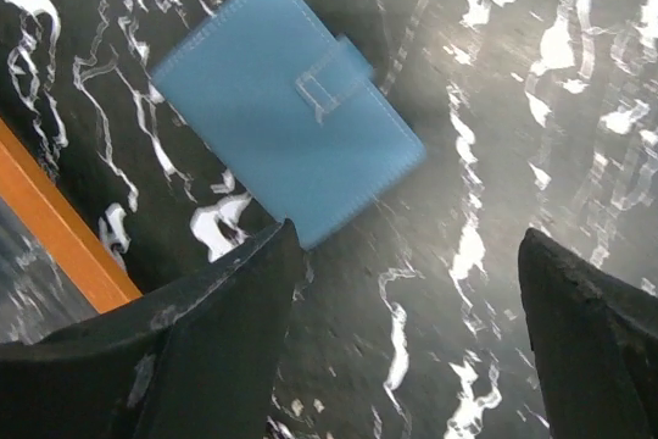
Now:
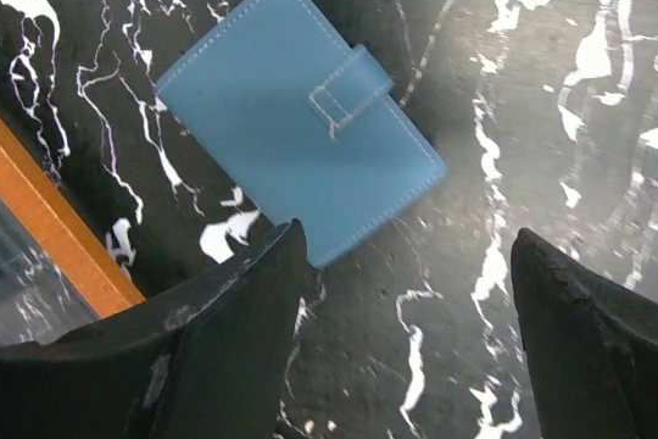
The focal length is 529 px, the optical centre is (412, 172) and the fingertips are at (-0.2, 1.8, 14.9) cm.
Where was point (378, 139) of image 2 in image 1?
[362, 123]
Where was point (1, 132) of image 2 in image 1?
[1, 129]
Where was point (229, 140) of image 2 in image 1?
[222, 128]
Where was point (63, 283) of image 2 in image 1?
[58, 271]
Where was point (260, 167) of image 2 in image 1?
[252, 155]
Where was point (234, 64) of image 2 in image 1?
[227, 53]
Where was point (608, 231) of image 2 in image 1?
[575, 209]
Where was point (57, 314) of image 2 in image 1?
[51, 302]
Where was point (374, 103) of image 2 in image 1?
[358, 89]
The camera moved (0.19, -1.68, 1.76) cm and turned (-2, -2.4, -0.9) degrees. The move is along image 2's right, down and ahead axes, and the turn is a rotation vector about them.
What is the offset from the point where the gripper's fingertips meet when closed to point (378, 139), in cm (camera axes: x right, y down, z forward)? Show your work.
Same point in image 1: (362, 123)
Lens distortion: small
Corrected for the turn = (362, 123) rotated by (2, 2.4, 0.9) degrees = (385, 104)
Disparity in y = 104 - 139 = -35 px
Pixels from centre = 104 - 172 = -68 px
Depth = (focal length × move down - pixels from centre × move ahead) / disparity = (529 × (-1.68) - (-68) × 1.76) / (-35) = (-888.72 - (-119.68)) / (-35) = -769.04 / (-35) = 22.0 cm
Right of the camera = (x - centre x) × depth / focal length = (378 - 412) × 22.0 / 529 = -1.4 cm
Down from the camera = (y - centre y) × depth / focal length = (139 - 172) × 22.0 / 529 = -1.4 cm
From the fingertips = (right, down, depth) - fingertips = (-1.4, -1.4, 22.0) - (-0.2, 1.8, 14.9) = (-1.2, -3.2, 7.1) cm
Would closing now pinch that exact spot? no
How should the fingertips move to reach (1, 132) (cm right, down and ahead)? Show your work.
Same point in image 1: (1, 129)
Lens distortion: small
Corrected for the turn = (1, 129) rotated by (2, 2.4, 0.9) degrees = (35, 106)
Disparity in x = 35 - 1 = 34 px
Pixels from centre = 35 - 412 = -377 px
Depth = (focal length × move right - pixels from centre × move ahead) / disparity = (529 × 0.19 - (-377) × 1.76) / 34 = (100.51 - (-663.52)) / 34 = 764.03 / 34 = 22.5 cm
Right of the camera ≈ -17.7 cm
Down from the camera ≈ -1.7 cm
From the fingertips = (right, down, depth) - fingertips = (-17.7, -1.7, 22.5) - (-0.2, 1.8, 14.9) = (-17.5, -3.5, 7.6) cm
Would closing now pinch that exact spot? no
